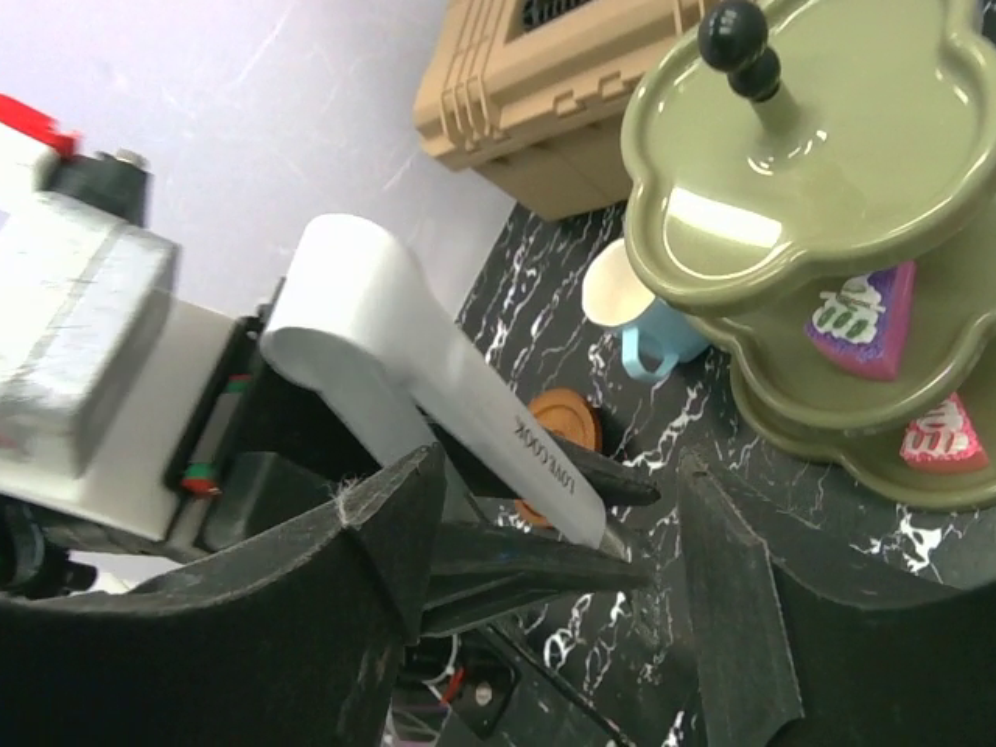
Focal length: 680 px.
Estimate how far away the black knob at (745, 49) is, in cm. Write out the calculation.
Physical size: about 2.5 cm
Edge pixels: (706, 62), (767, 43)
Size in pixels = sqrt((767 - 706)^2 + (62 - 43)^2) = 64 px
Depth = focal length * physical size / size in pixels = 680 * 2.5 / 64 = 26.6 cm
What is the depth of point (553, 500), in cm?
18.0
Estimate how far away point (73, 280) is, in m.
0.117
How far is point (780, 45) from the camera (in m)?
0.352
